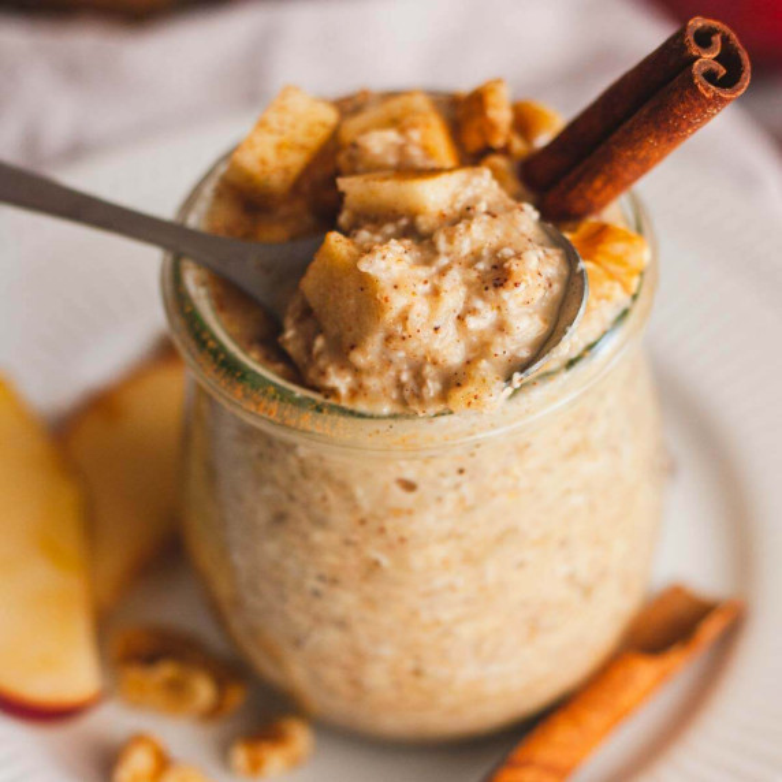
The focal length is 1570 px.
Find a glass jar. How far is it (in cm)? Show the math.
Location: (419, 525)
Opposite edges: (185, 492), (648, 562)
Apparent span = √((648 - 185)² + (562 - 492)²) = 468 px
Real span ≈ 7.0 cm
Distance from the camera = focal length × real span / apparent span = 1570 × 7.0 / 468 = 23.5 cm
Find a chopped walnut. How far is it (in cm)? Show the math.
Location: (174, 674)
Opposite edges: (114, 651), (242, 702)
Apparent span = √((242 - 114)² + (702 - 651)²) = 138 px
Real span ≈ 2.4 cm
Distance from the camera = focal length × real span / apparent span = 1570 × 2.4 / 138 = 27.3 cm
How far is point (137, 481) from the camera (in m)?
0.301
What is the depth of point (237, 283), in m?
0.223
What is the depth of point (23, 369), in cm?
32.9
